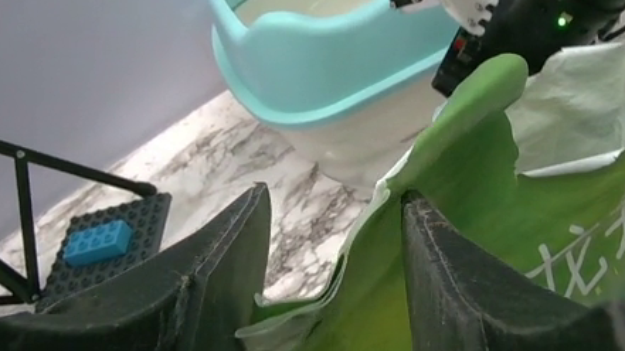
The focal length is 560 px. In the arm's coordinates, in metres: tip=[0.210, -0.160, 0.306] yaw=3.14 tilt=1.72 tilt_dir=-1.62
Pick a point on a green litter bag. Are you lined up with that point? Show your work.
Green litter bag: at (539, 169)
Where the gripper would land if it went straight down: (358, 251)
Error right in the picture ≈ 0.061 m
Error up in the picture ≈ 0.053 m
Picture right, in the arm's axes = (cos(yaw), sin(yaw)) = (cos(3.14), sin(3.14)) = (-1.000, 0.002)
Picture up, in the arm's axes = (-sin(yaw), cos(yaw)) = (-0.002, -1.000)
Move = error right · picture right + error up · picture up = 0.061 · (-1.000, 0.002) + 0.053 · (-0.002, -1.000) = (-0.061, -0.053) m
Target = tip + move = (0.210, -0.160) + (-0.061, -0.053) = (0.149, -0.213) m
Length of the move = √((-0.061)² + (-0.053)²) = 0.081 m
Lined up (within 0.02 m)? 0.081 ≥ 0.02, so no
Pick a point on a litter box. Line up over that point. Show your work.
Litter box: at (330, 67)
Where the gripper would land if it went straight down: (358, 251)
Error right in the picture ≈ -0.065 m
Error up in the picture ≈ 0.310 m
Picture right, in the arm's axes = (cos(yaw), sin(yaw)) = (cos(3.14), sin(3.14)) = (-1.000, 0.002)
Picture up, in the arm's axes = (-sin(yaw), cos(yaw)) = (-0.002, -1.000)
Move = error right · picture right + error up · picture up = -0.065 · (-1.000, 0.002) + 0.310 · (-0.002, -1.000) = (0.064, -0.310) m
Target = tip + move = (0.210, -0.160) + (0.064, -0.310) = (0.274, -0.470) m
Length of the move = √(0.064² + (-0.310)²) = 0.317 m
Lined up before the move (within 0.02 m)? 0.317 ≥ 0.02, so no
